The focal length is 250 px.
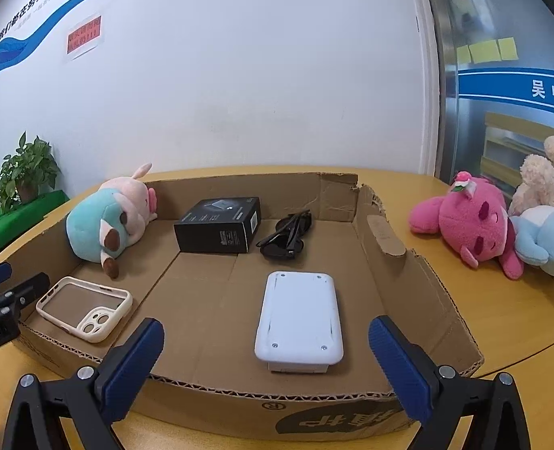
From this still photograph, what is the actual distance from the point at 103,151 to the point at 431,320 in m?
1.171

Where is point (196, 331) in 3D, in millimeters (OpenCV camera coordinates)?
(-73, 95, 200)

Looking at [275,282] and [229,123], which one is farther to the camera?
[229,123]

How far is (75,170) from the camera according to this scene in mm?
878

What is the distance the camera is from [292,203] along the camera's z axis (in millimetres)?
406

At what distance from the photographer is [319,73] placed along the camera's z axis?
714 millimetres

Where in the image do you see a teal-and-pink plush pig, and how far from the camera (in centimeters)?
(104, 225), 25.5 centimeters

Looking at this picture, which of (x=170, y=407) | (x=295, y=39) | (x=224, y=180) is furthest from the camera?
(x=295, y=39)

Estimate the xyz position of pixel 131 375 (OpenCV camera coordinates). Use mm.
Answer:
(-52, 53, 65)

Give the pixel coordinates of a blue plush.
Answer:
[551, 241]

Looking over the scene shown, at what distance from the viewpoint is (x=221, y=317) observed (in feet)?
0.711

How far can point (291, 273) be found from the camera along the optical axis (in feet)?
0.777

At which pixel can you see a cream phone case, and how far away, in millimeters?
(84, 307), 211 millimeters

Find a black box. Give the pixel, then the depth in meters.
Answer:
[219, 225], 0.301 meters

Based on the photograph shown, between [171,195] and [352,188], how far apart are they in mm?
309

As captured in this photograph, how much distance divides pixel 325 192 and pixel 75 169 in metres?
1.168

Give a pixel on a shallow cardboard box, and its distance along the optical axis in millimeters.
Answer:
[225, 398], 78 millimeters

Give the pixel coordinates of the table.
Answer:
(486, 313)

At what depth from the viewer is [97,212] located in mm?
259

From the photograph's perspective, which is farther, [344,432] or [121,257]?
[121,257]

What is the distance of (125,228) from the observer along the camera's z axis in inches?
11.94

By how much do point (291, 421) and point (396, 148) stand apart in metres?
0.917

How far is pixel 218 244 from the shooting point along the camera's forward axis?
31.3 cm
